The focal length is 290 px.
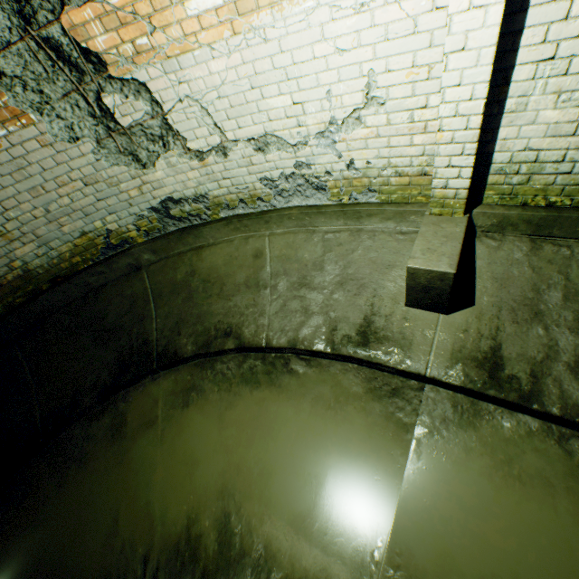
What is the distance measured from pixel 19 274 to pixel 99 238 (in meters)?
0.94

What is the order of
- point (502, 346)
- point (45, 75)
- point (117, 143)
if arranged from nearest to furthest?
point (502, 346)
point (45, 75)
point (117, 143)

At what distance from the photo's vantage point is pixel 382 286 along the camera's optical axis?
113 inches

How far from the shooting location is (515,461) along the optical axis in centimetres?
189

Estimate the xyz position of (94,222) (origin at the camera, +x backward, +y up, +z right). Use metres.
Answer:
(-3.41, 0.79, -2.30)

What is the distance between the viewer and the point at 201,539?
6.75 ft

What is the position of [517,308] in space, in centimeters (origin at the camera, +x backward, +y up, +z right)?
(-235, -16, 185)

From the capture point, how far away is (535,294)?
2330mm

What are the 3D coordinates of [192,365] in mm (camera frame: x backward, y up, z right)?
(-3113, -812, -1046)

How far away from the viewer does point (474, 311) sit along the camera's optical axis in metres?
2.46

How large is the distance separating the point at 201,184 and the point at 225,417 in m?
2.48

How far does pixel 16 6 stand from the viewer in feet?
7.10

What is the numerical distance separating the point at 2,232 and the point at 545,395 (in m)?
5.11

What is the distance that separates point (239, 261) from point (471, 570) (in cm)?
318

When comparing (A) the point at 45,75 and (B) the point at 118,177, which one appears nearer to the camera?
(A) the point at 45,75

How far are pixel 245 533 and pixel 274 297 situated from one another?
2.01m

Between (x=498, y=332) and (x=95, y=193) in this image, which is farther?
(x=95, y=193)

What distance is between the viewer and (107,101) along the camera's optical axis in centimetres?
268

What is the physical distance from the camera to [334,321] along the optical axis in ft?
9.29

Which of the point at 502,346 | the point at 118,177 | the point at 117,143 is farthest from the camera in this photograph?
the point at 118,177

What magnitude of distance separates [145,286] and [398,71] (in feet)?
11.3

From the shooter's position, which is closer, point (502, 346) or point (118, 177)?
point (502, 346)

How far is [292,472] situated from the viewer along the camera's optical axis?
2188 mm
